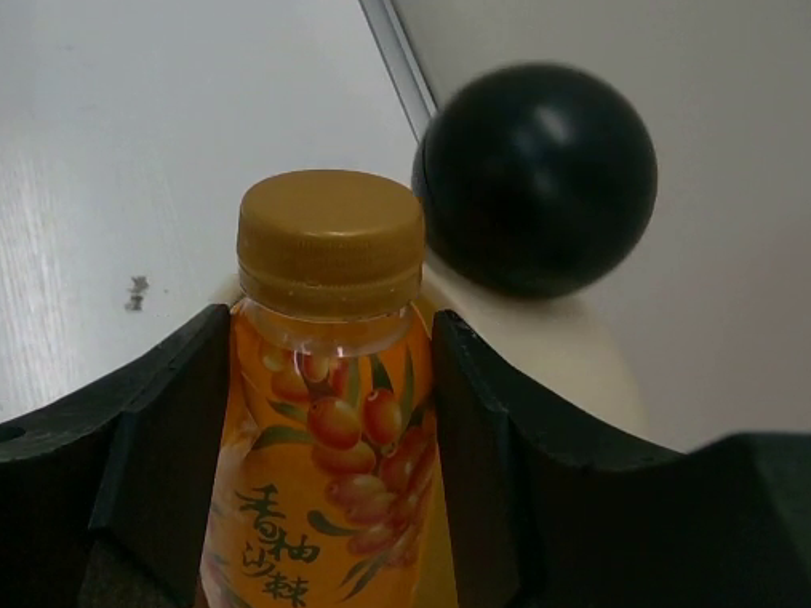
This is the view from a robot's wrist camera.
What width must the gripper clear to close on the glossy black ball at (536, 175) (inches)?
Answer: 2.6 inches
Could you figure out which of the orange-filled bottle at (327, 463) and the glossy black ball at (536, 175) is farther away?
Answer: the glossy black ball
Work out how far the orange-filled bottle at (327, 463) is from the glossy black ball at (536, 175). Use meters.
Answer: 0.090 meters
